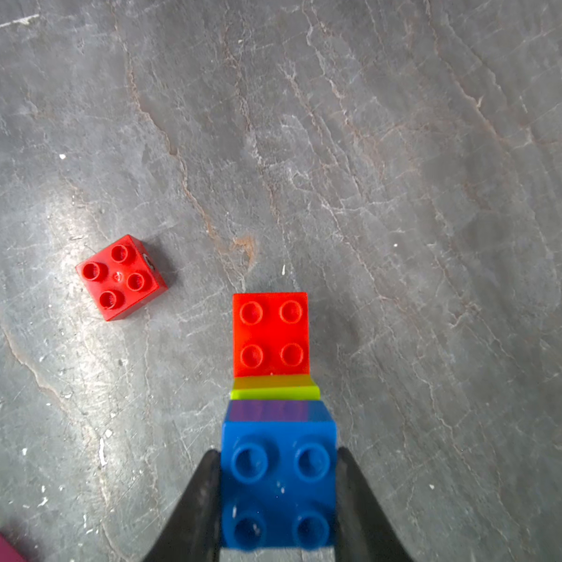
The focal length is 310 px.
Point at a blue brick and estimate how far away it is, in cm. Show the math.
Pixel: (277, 463)
Edges: (221, 475), (334, 475)
Size in pixels = 334 − 221 = 113 px
Real size ≈ 3.0 cm
Depth = focal length × real size / size in pixels = 310 × 3.0 / 113 = 8.2 cm
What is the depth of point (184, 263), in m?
0.186
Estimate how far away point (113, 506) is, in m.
0.175
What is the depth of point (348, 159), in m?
0.197
